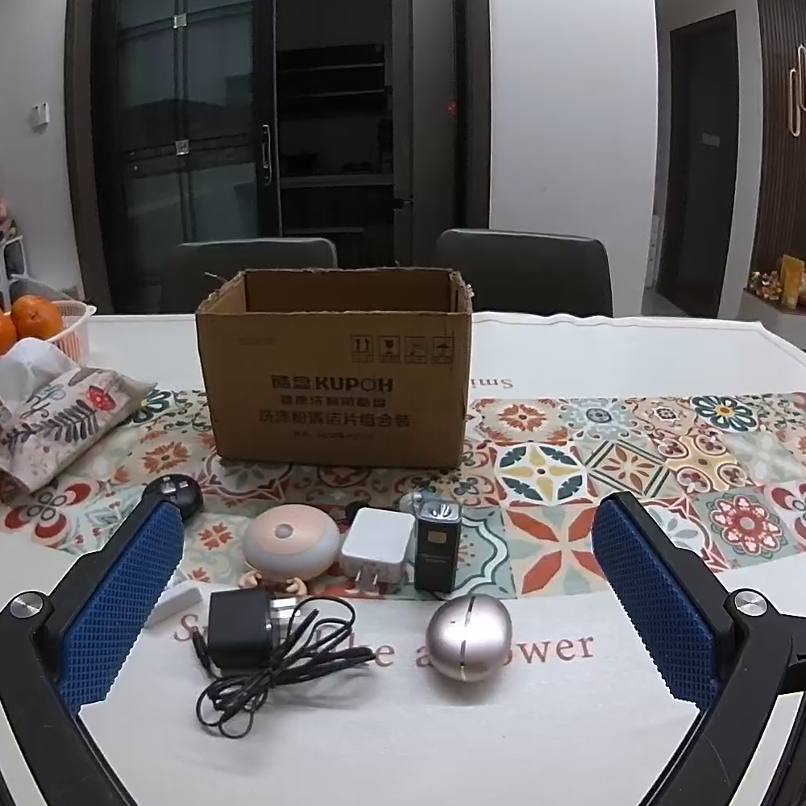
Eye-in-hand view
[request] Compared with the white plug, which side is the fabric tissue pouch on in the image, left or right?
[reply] Left
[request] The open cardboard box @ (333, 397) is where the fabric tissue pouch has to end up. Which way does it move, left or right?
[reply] Right
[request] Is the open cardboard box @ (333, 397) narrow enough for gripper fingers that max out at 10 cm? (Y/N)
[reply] N
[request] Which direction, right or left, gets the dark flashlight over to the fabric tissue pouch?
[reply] Left
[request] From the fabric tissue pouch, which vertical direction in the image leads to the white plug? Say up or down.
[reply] Down
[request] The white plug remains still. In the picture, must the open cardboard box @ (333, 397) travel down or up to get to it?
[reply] Down
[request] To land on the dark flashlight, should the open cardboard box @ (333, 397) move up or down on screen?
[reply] Down
